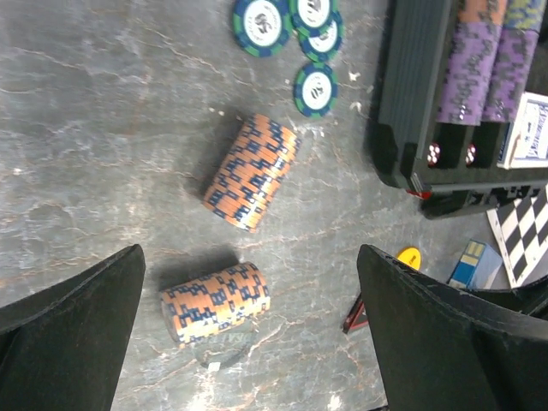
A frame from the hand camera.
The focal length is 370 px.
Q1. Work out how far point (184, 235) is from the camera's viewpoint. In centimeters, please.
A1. 25.2 centimetres

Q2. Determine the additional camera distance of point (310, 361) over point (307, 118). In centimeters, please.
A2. 8.9 centimetres

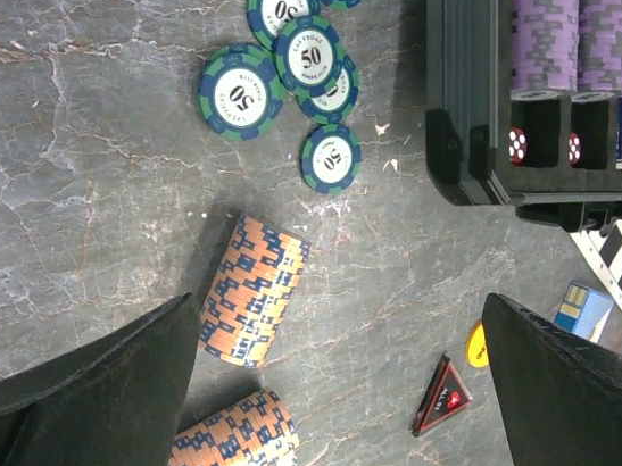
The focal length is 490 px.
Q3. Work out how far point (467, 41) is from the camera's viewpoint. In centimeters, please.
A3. 23.7 centimetres

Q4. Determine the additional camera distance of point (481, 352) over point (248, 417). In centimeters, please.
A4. 14.4 centimetres

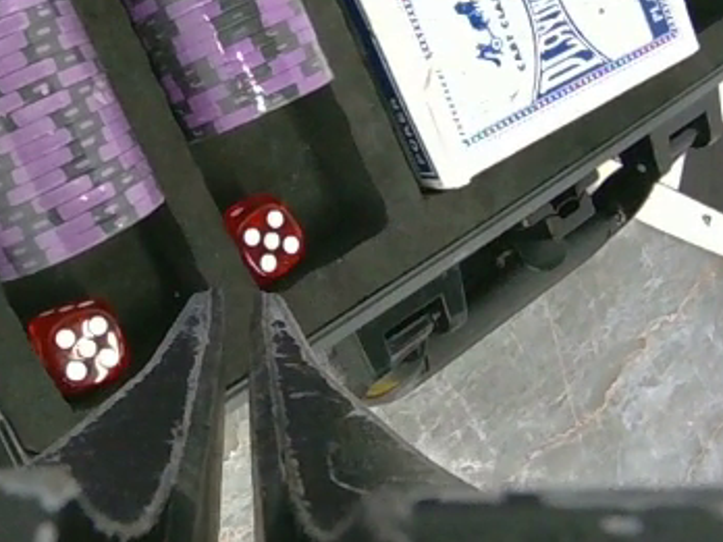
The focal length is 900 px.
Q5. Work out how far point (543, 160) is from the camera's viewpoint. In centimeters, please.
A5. 25.7 centimetres

